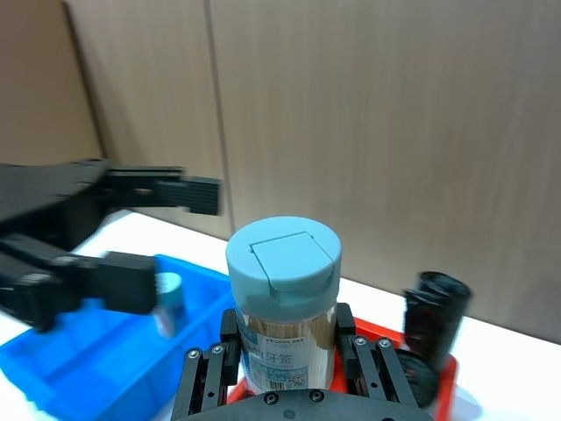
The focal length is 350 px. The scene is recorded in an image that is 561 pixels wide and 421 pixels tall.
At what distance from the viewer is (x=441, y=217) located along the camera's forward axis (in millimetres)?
462

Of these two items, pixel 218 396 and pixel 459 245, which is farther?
pixel 459 245

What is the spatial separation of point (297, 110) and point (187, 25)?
0.808ft

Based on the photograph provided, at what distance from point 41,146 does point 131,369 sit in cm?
55.7

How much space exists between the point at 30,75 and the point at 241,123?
46.8cm

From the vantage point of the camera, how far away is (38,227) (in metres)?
0.126

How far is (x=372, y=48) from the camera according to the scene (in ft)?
1.424

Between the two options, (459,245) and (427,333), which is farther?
(459,245)

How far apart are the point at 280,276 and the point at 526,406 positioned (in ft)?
1.355

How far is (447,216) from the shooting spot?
456 mm

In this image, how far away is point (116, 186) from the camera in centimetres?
17.6

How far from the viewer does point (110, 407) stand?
1.032 feet

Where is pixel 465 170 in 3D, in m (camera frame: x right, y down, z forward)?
(0.229, -0.050, 0.424)

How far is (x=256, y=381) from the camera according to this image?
0.144m

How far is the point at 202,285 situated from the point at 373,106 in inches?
13.76

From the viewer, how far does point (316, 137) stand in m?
0.523

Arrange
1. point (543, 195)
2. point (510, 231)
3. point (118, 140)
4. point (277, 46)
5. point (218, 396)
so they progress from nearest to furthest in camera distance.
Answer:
1. point (218, 396)
2. point (543, 195)
3. point (510, 231)
4. point (277, 46)
5. point (118, 140)

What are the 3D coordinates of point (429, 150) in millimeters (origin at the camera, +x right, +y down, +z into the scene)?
(192, -77, 439)

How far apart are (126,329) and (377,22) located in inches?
21.03

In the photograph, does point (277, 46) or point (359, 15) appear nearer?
point (359, 15)

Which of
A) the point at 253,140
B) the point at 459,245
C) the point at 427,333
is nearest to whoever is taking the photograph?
the point at 427,333

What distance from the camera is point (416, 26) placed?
0.398 meters

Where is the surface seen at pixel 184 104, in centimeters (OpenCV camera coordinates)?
(-17.8, -19.9, 64.6)
